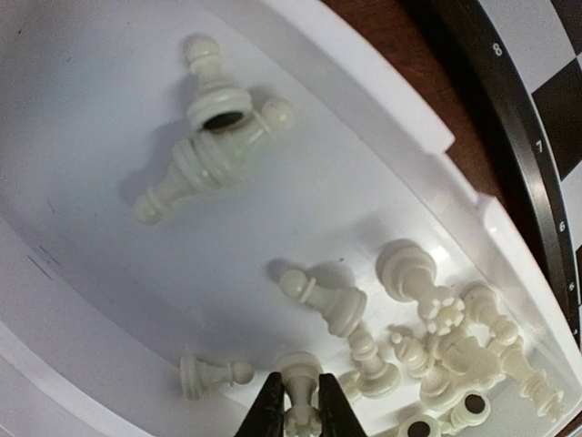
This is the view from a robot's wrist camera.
| the spot at <396, 276> distance from viewpoint | 0.090 m |
| depth at the spot at <302, 96> | 0.075 m |
| camera depth of the spot at <473, 331> | 0.103 m |
